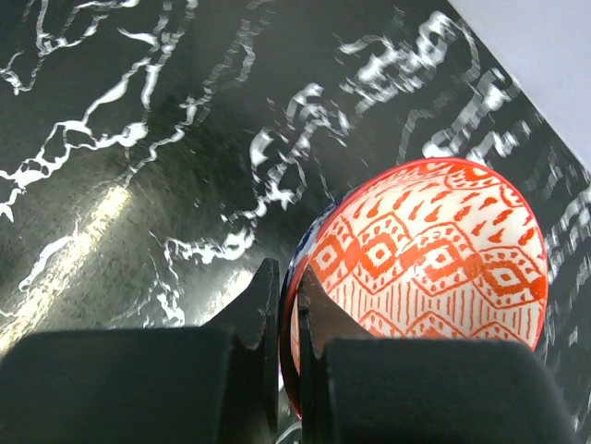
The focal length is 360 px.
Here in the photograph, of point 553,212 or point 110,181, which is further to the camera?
point 553,212

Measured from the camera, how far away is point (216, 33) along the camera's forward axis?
0.25 metres

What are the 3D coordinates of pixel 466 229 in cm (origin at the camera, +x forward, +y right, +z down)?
(16.0, 7.6, 0.2)

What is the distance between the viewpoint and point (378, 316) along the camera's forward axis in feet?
0.56

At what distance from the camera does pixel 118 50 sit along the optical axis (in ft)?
0.78

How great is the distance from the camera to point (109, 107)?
241 mm

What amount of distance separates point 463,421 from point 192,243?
0.830ft

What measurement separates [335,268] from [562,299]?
332 mm

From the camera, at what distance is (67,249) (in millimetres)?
245

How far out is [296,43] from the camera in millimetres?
266

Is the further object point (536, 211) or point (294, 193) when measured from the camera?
point (536, 211)

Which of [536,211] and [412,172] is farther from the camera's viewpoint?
[536,211]

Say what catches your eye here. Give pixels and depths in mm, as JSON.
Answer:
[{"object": "mottled red-orange bowl", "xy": [434, 251], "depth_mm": 168}]

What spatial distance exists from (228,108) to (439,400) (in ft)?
0.84

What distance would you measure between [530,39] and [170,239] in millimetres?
313

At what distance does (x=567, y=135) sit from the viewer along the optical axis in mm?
333

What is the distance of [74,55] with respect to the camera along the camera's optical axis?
23.2 cm

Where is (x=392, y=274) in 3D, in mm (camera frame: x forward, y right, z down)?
(173, 46, 23)
